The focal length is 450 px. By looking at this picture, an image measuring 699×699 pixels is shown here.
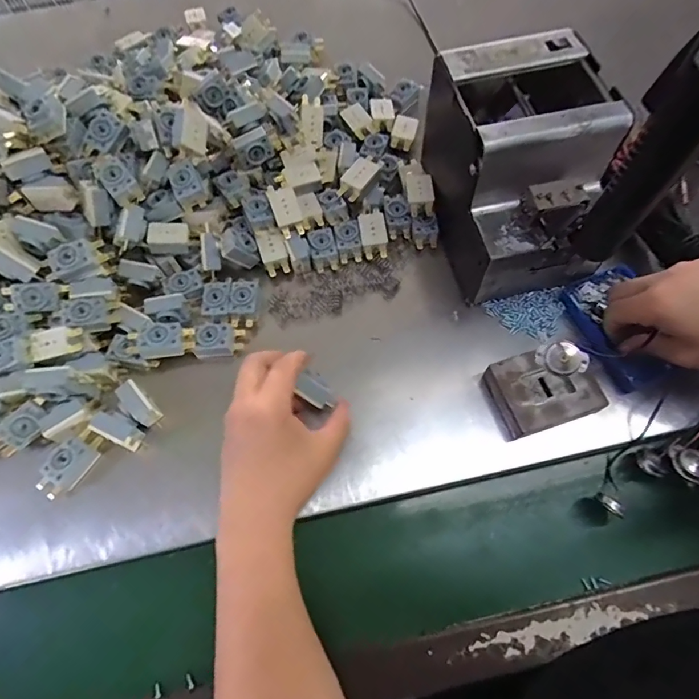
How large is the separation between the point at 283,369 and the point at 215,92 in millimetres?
350

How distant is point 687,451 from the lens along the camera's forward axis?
37.4cm

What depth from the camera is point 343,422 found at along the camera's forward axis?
1.231 ft

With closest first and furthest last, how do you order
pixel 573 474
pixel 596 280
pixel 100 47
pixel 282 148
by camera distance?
pixel 573 474 → pixel 596 280 → pixel 282 148 → pixel 100 47

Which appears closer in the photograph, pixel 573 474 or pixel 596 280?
pixel 573 474

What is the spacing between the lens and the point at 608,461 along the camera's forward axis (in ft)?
1.319

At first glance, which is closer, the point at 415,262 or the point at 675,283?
the point at 675,283

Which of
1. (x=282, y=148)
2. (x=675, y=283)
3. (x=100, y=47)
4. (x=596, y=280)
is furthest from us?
(x=100, y=47)

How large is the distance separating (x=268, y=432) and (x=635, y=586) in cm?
31.6

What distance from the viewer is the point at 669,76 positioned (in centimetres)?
23.5

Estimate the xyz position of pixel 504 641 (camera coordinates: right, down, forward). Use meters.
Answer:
(0.120, 0.225, 0.346)

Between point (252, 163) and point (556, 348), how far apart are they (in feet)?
1.156

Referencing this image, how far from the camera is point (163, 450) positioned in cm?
41.2

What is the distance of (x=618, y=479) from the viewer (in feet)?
1.312

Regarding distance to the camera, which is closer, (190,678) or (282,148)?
(190,678)

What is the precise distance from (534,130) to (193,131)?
31.4cm

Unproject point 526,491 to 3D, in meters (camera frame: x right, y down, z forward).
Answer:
(0.155, 0.124, 0.393)

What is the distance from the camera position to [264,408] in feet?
1.056

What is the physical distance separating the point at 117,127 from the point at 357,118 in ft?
0.857

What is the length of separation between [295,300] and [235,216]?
0.396 ft

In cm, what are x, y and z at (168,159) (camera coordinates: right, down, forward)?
(-18.4, -19.4, 45.8)

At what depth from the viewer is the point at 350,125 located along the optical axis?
53.4 centimetres

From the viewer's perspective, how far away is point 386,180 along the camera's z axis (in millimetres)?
505
